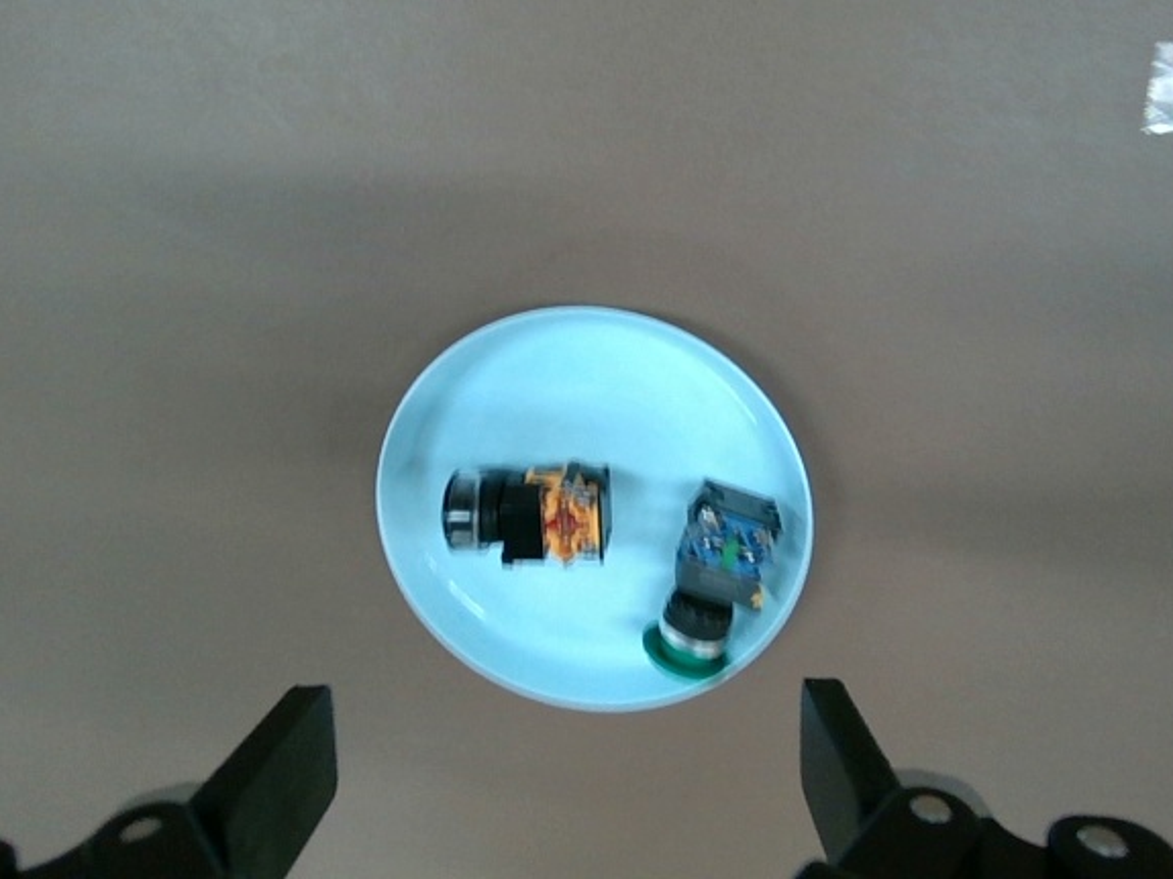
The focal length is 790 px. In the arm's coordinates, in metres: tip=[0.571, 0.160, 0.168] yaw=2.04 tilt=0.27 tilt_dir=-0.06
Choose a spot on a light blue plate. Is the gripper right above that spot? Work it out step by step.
Light blue plate: pixel (613, 388)
Where the gripper would land: (653, 417)
Offset right in the image: about -0.016 m
Offset up in the image: about 0.013 m
Image right, in the arm's axes = (cos(yaw), sin(yaw)) = (cos(2.04), sin(2.04)) = (-0.452, 0.892)
Image up, in the arm's axes = (-sin(yaw), cos(yaw)) = (-0.892, -0.452)
Move = offset right * image right + offset up * image up = -0.016 * (-0.452, 0.892) + 0.013 * (-0.892, -0.452) = (-0.004, -0.020) m
Goal = tip + move = (0.571, 0.160) + (-0.004, -0.020) = (0.567, 0.140) m
Distance to move = sqrt((-0.004)^2 + (-0.020)^2) = 0.02040 m
Lined up (within 0.02 m)? 0.02040 >= 0.02, so no
